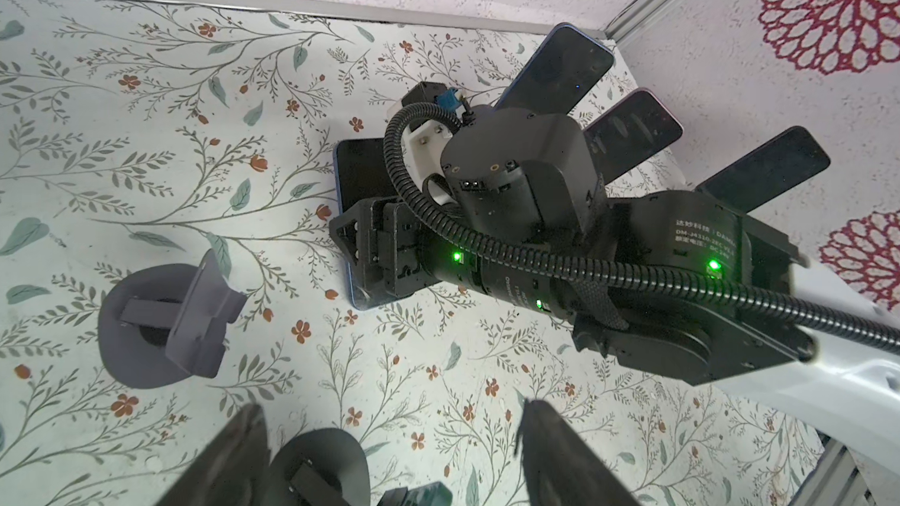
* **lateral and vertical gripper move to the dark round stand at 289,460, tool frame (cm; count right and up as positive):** [-8, -21]
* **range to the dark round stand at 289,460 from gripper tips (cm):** 26
